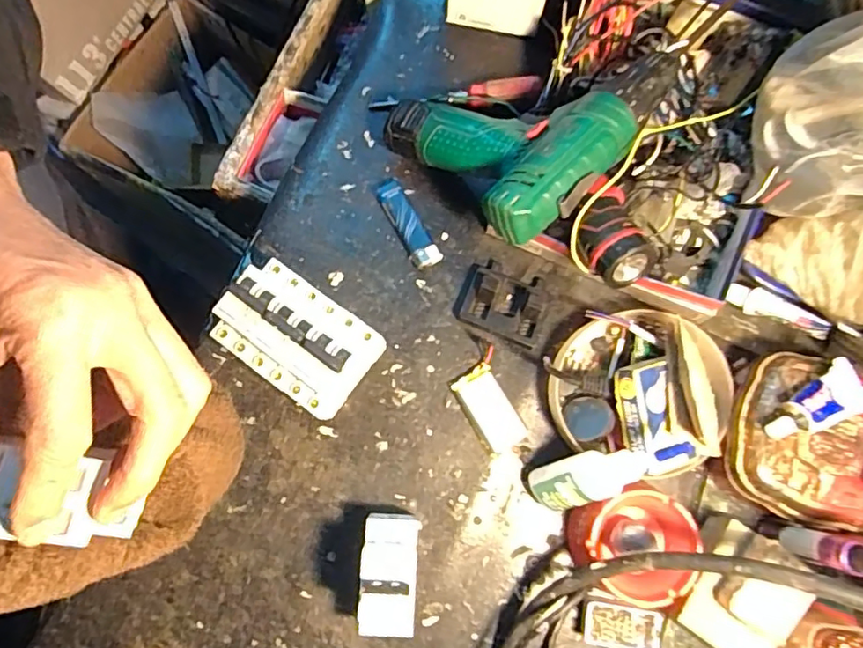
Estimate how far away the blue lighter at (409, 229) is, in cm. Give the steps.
Opposite edges: (381, 182), (432, 266)
True size: about 8.3 cm
Size in the image = sqrt((432 - 381)^2 + (266 - 182)^2) = 98 px
Focal length: about 570 px
Distance from the camera = focal length * true size / size in the image = 570 * 8.3 / 98 = 48.3 cm
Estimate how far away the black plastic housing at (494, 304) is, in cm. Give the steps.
Opposite edges: (462, 286), (542, 317)
True size: about 7.0 cm
Size in the image = sqrt((542 - 462)^2 + (317 - 286)^2) = 86 px
Distance from the camera = focal length * true size / size in the image = 570 * 7.0 / 86 = 46.4 cm
